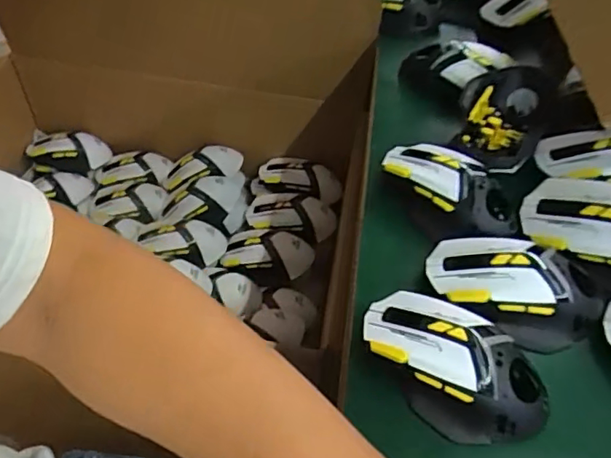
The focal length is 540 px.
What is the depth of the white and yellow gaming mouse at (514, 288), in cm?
37.6
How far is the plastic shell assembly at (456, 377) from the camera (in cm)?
34.1
